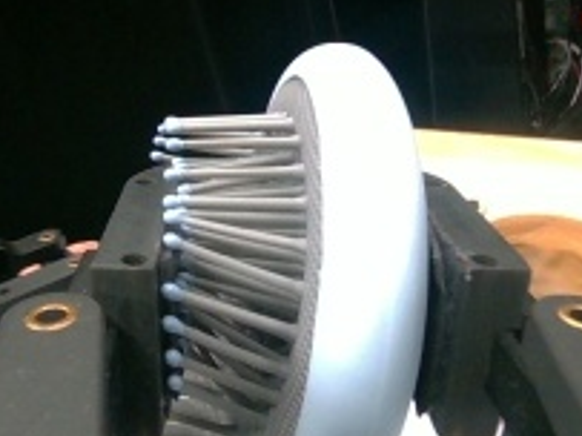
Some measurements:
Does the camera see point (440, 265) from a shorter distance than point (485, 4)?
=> Yes
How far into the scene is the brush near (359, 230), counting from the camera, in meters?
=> 0.08 metres
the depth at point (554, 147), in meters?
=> 0.54 metres
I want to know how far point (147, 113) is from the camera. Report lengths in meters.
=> 1.30 metres
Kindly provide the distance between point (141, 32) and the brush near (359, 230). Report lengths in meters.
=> 1.28 metres
